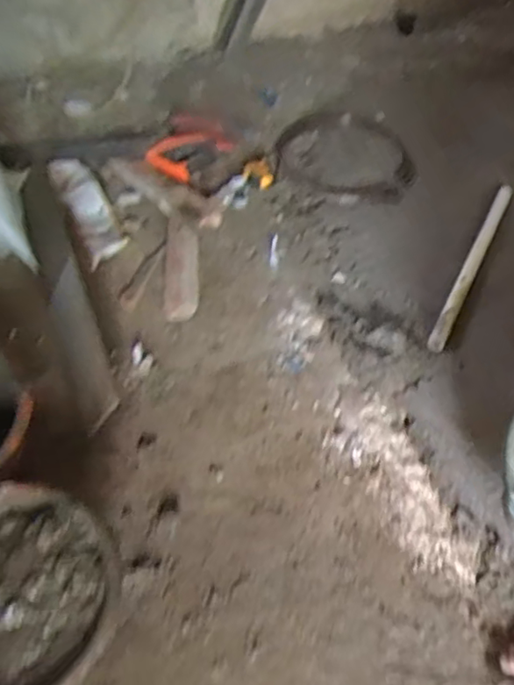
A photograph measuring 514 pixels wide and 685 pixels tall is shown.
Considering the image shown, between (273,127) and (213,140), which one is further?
(273,127)

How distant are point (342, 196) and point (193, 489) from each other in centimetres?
69.6

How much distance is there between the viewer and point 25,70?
1.41m

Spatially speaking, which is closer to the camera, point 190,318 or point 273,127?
point 190,318

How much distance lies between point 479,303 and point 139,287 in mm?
589

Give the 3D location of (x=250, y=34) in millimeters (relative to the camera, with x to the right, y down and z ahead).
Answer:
(-14, -659, 1302)

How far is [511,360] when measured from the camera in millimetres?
1006

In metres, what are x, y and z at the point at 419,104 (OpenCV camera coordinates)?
(0.394, -0.576, 1.473)

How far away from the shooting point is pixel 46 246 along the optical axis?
1071mm

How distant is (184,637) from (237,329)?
476mm

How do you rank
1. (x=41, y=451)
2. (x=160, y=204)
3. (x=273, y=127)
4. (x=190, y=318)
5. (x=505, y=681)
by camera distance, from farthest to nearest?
(x=273, y=127) → (x=160, y=204) → (x=190, y=318) → (x=41, y=451) → (x=505, y=681)

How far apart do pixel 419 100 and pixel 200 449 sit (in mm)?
1068

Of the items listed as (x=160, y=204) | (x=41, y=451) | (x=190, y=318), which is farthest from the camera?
(x=160, y=204)

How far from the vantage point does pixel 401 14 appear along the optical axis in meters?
1.62

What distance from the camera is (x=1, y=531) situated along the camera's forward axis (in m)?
0.67

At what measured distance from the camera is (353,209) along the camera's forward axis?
4.021 ft

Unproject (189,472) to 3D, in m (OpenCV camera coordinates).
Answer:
(-0.094, 0.182, 0.854)

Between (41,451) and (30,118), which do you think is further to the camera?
(30,118)

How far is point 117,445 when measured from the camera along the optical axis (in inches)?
34.21

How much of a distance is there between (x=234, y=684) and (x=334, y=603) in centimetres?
15.3

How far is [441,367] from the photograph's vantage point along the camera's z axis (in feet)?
3.26

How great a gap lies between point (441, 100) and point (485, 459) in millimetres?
995

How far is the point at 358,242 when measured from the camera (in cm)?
115.6
